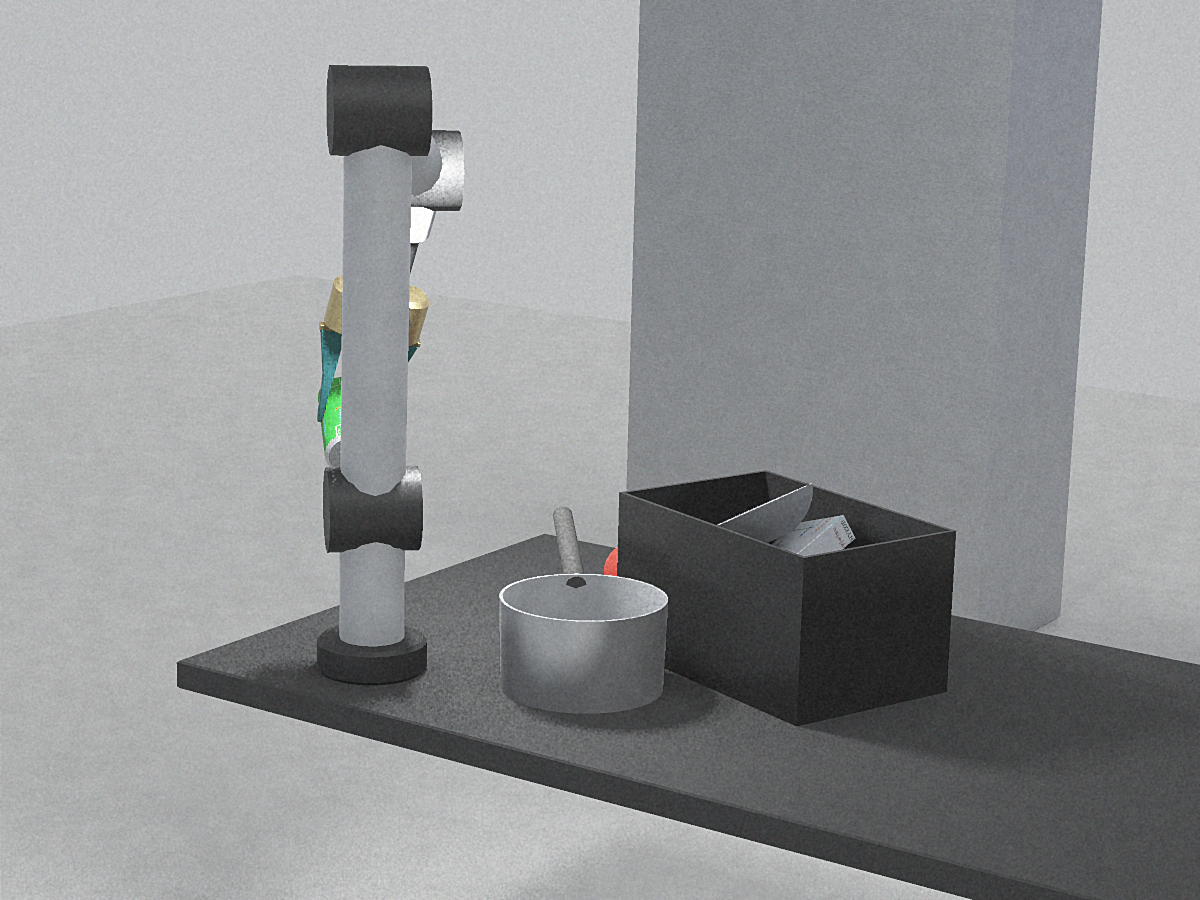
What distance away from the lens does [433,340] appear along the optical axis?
7703mm

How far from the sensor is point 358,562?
249.4 cm

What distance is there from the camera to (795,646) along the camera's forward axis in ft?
7.867

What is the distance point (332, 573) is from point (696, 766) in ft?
9.494

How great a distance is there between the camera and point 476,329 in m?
7.908

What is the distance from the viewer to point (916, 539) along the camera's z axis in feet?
8.059

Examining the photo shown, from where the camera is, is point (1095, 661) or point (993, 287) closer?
point (1095, 661)

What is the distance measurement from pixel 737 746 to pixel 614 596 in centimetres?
27.9

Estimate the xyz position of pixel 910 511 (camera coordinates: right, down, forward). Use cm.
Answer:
(58.1, 11.5, 463.7)

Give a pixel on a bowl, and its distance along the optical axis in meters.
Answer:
(773,516), 2.507 meters

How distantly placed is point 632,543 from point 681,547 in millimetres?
85

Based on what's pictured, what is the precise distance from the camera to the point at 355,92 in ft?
7.656

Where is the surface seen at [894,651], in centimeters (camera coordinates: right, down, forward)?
(29.3, 20.1, 246.9)

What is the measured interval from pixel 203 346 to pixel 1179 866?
18.772 feet

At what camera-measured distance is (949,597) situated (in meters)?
2.500

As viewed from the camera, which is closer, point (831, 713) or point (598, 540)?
point (831, 713)

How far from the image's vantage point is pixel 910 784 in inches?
89.07

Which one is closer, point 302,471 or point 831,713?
point 831,713
